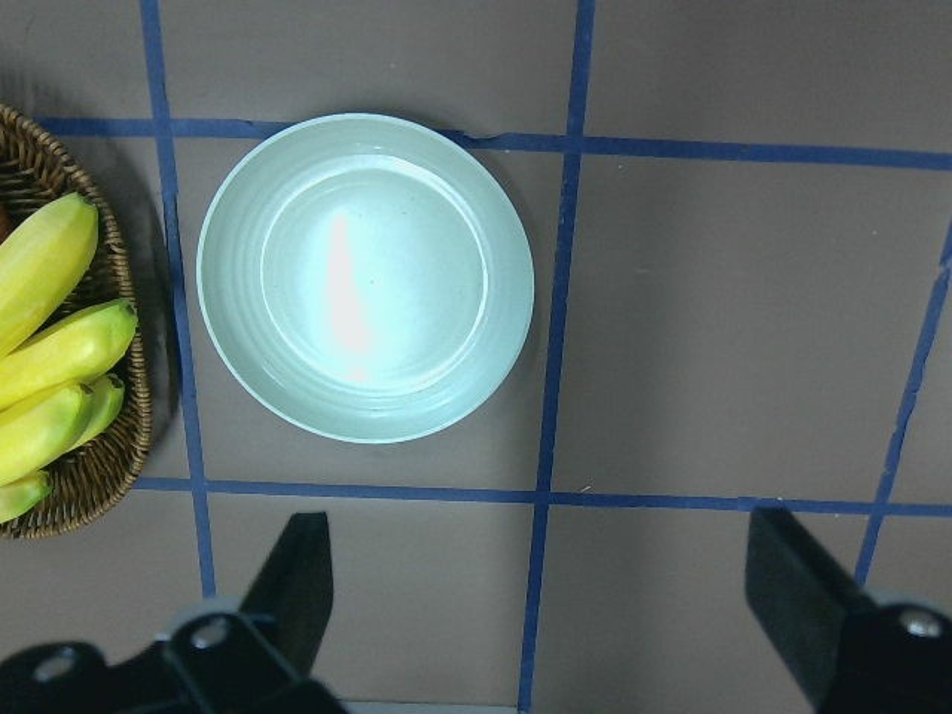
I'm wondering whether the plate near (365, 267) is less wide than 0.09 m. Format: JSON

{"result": false}

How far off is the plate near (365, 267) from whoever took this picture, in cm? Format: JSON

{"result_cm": 42.2}

